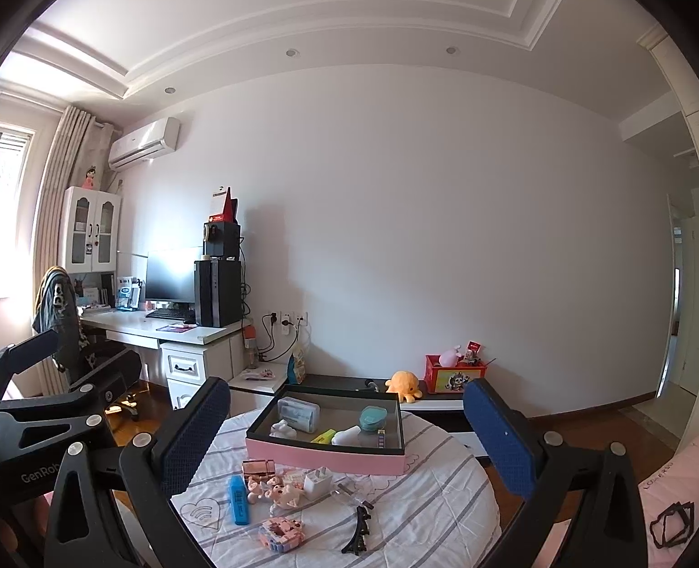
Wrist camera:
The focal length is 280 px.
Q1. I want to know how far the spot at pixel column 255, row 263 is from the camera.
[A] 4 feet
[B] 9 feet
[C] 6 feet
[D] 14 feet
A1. [C]

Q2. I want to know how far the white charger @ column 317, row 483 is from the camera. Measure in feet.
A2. 1 foot.

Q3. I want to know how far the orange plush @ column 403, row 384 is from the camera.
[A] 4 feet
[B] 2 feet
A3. [A]

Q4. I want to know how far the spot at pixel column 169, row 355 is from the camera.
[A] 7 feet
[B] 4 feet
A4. [B]

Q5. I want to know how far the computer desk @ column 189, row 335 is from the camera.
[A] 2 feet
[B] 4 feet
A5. [B]

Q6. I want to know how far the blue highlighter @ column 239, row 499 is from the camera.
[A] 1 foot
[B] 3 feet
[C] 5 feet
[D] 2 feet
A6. [A]

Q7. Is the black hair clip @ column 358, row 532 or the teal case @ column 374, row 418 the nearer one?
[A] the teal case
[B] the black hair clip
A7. [B]

